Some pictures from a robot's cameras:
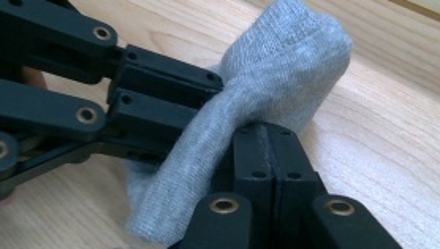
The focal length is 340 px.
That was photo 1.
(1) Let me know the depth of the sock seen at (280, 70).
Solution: Somewhere near 87 millimeters.
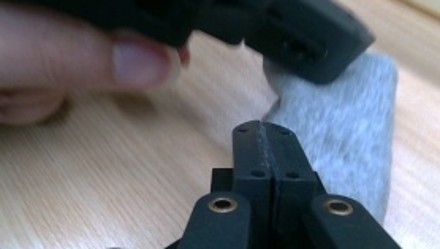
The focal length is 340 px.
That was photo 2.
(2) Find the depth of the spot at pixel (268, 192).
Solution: I'd say 72 millimeters.
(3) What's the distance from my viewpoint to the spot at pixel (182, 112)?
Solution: The spot at pixel (182, 112) sits about 158 millimeters away.
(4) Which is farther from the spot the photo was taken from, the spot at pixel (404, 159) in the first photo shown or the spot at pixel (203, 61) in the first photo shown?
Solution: I'd go with the spot at pixel (203, 61) in the first photo shown.
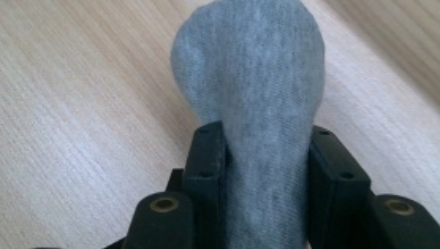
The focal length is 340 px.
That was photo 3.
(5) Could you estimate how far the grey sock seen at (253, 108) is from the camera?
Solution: Maybe 82 millimeters.
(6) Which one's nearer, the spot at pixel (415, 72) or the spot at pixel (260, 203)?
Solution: The spot at pixel (260, 203) is closest.
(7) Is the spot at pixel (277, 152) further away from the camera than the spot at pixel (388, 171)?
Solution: No.
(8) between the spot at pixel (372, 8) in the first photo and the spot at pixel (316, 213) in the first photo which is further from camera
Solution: The spot at pixel (372, 8) in the first photo is the more distant one.
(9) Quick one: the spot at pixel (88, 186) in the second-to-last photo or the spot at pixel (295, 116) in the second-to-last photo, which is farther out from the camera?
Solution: Farther: the spot at pixel (88, 186) in the second-to-last photo
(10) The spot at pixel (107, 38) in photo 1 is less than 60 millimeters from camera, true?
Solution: No.
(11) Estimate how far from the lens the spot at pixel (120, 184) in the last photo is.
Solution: Maybe 139 millimeters.
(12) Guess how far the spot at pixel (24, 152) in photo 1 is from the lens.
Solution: The camera is 81 millimeters from the spot at pixel (24, 152) in photo 1.
